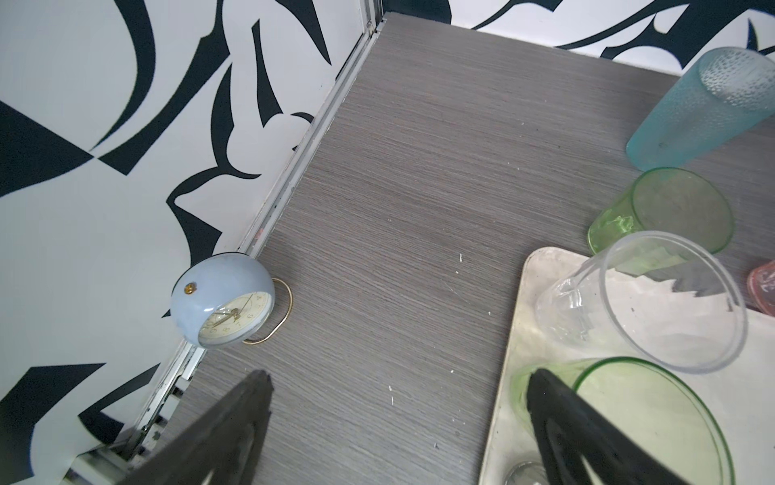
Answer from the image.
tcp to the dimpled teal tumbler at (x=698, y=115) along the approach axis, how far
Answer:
231 millimeters more.
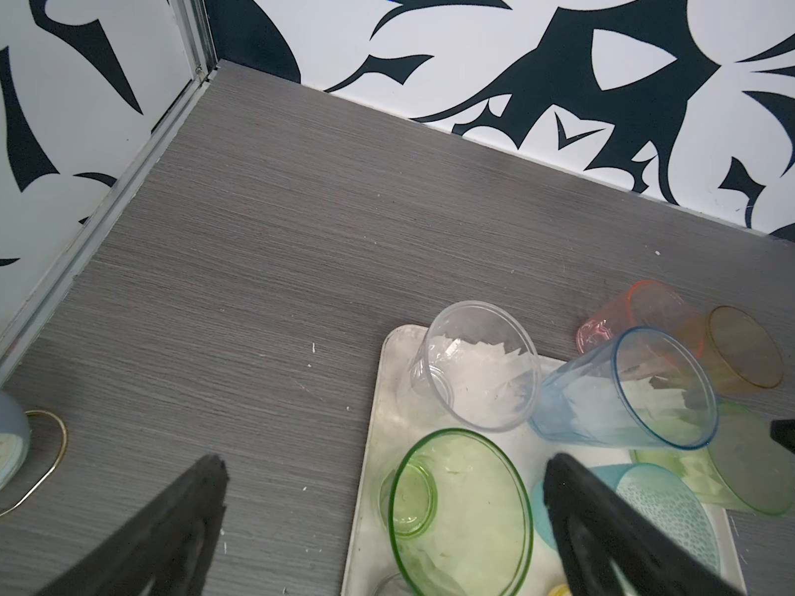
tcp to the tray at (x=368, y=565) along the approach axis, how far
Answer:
84 millimeters more.
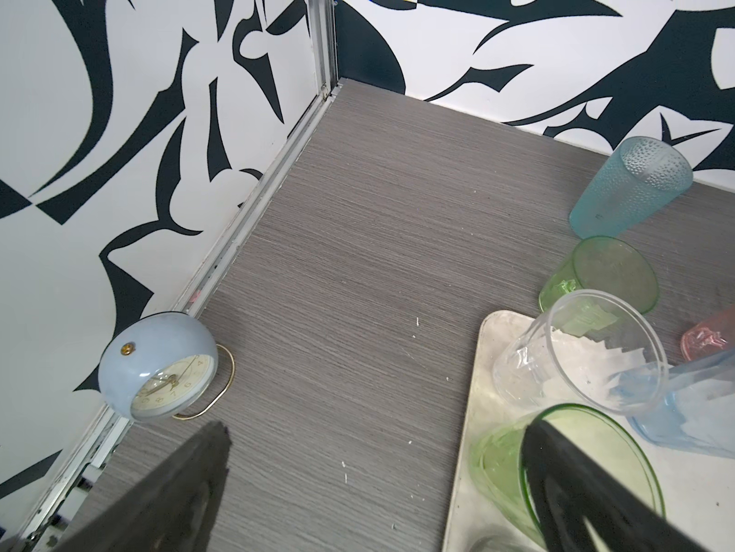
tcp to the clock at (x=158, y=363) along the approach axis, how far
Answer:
127 millimeters more.
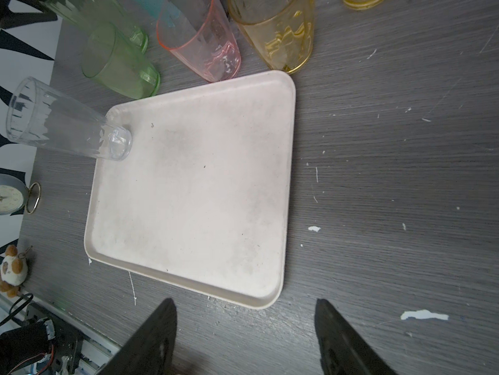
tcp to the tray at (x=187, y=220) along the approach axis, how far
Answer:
190 millimeters more.
